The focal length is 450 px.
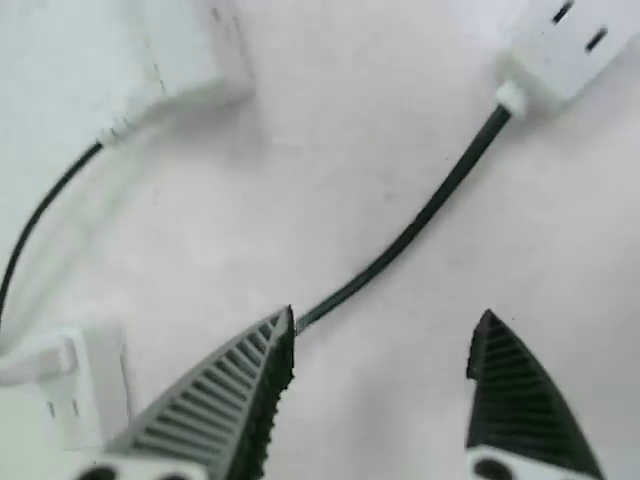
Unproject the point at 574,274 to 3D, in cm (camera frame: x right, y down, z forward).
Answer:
(8.6, 1.1, 15.4)

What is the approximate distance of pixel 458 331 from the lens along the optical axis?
0.541ft

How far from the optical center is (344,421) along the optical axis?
18.0cm

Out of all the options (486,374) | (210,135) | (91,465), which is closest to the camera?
(91,465)

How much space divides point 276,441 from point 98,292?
0.10 m

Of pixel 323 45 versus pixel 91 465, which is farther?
pixel 323 45

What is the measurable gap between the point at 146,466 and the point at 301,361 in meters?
0.11

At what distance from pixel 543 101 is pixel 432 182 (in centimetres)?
4.3

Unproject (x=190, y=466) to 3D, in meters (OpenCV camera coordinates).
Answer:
(-0.022, 0.038, 0.076)

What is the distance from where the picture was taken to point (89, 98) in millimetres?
186

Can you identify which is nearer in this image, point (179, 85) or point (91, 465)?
point (91, 465)

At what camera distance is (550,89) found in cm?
14.6

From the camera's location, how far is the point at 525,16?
0.14 metres

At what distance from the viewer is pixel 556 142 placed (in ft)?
0.49

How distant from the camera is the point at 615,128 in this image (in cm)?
14.5

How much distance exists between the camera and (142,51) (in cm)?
17.8

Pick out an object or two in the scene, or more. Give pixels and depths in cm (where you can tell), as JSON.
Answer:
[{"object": "cord", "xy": [420, 225]}, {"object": "socket", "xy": [565, 41], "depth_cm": 14.3}]

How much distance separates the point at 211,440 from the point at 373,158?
112 mm
